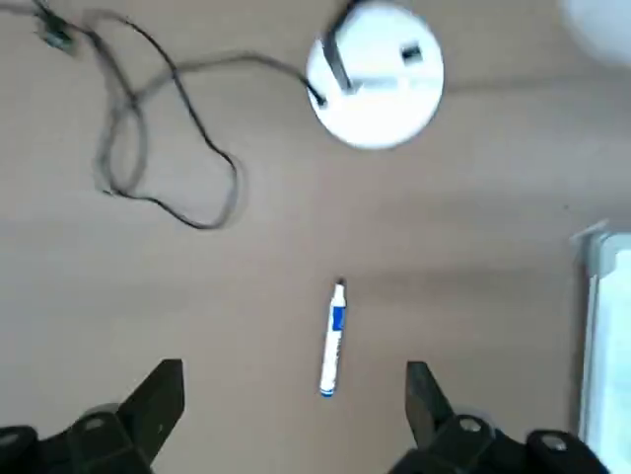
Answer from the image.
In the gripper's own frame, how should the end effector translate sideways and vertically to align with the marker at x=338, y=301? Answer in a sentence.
To center the marker at x=338, y=301 on the tool axis, the gripper moves 2.8 centimetres to the right and 5.1 centimetres down.
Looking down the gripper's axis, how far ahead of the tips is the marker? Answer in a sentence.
The fingertips would draw level with the marker after a forward move of 27.3 centimetres.
